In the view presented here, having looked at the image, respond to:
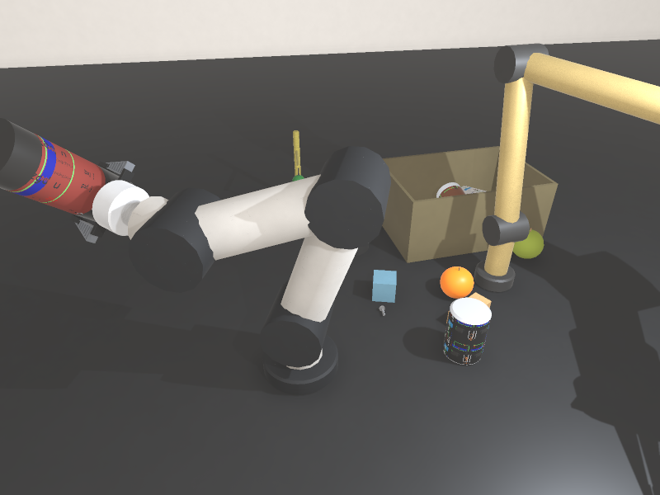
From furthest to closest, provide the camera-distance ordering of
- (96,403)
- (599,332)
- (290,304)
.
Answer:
(599,332) → (96,403) → (290,304)

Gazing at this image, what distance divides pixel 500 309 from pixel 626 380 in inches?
10.21

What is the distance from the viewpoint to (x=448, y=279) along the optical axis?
3.329ft

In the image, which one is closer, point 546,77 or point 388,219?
point 546,77

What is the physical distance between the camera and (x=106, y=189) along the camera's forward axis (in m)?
0.693

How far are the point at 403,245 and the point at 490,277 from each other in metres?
0.223

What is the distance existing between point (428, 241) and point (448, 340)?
1.067 feet

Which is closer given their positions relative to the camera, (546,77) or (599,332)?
(546,77)

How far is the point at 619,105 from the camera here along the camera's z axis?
0.759m

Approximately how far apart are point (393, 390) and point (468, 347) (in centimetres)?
15.8

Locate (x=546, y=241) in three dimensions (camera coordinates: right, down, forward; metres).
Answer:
(0.576, -0.016, 1.238)

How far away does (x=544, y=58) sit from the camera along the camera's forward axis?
2.739 ft

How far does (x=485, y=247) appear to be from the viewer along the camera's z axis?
1.196m

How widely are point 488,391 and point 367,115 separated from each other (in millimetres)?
1552

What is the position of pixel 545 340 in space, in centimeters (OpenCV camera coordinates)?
(43.3, 18.6, 93.5)

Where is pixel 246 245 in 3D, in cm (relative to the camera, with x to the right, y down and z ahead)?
(-11.6, -0.3, 64.7)

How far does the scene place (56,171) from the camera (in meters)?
0.659

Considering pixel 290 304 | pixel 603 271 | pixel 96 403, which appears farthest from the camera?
pixel 603 271

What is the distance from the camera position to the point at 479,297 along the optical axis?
99.3 centimetres

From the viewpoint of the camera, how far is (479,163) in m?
1.358

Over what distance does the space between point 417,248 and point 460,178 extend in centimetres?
35.1

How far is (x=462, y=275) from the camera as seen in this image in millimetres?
1010
